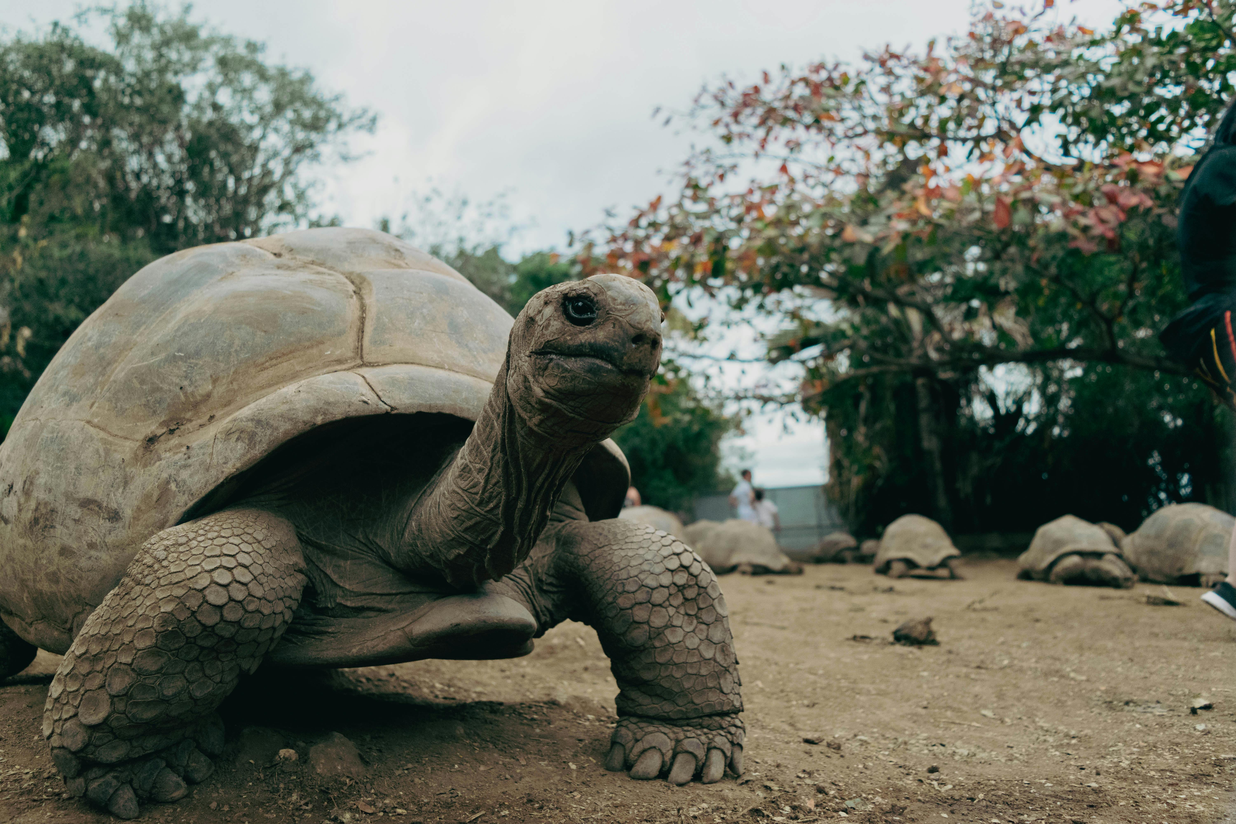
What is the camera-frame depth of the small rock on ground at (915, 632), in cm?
369.5
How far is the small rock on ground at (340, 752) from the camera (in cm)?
182.5
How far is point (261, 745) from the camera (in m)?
1.876
